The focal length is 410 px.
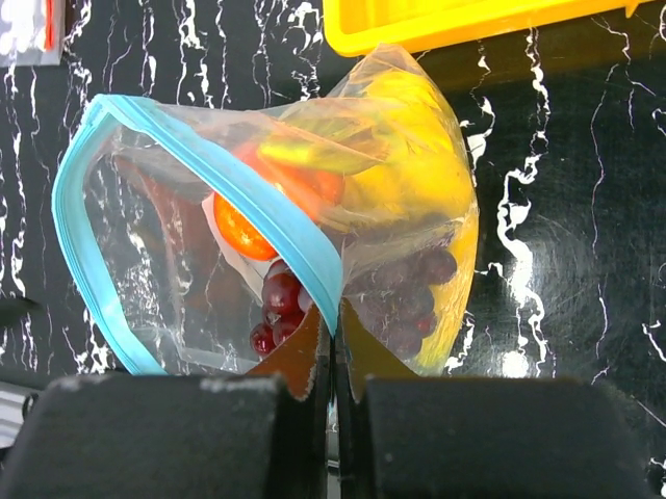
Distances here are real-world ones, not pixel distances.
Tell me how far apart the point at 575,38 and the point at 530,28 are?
0.032 meters

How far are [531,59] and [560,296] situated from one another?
17.7 cm

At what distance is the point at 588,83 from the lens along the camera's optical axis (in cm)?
28.7

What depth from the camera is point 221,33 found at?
399 millimetres

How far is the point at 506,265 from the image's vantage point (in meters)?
0.313

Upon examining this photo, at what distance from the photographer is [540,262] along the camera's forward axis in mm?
304

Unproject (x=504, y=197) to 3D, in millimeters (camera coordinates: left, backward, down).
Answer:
(-128, -311, -44)

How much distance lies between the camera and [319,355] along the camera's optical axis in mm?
91

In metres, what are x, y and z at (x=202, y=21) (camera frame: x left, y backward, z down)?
(0.136, -0.406, -0.235)

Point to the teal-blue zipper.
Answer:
(274, 220)

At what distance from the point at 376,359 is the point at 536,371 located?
27.2 centimetres

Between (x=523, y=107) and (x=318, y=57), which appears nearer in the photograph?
(x=523, y=107)

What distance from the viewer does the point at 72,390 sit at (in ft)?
0.111

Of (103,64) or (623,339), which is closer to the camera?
(623,339)

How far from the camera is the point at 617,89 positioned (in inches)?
11.04

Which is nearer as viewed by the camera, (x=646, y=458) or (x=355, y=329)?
(x=355, y=329)

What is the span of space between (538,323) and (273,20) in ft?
1.153

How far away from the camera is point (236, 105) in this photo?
1.299 feet
